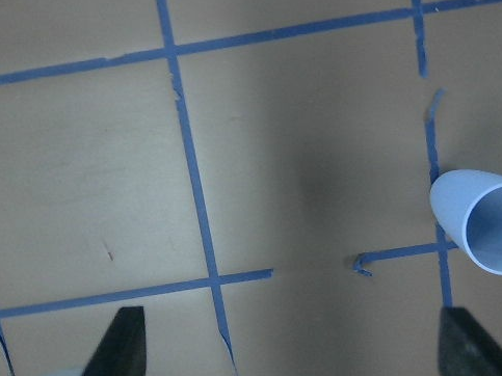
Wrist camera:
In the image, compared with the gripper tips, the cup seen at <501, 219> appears higher.
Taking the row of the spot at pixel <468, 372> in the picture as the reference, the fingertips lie above it.
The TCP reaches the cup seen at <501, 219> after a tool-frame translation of 232 millimeters right, 50 millimeters down and 313 millimeters forward.
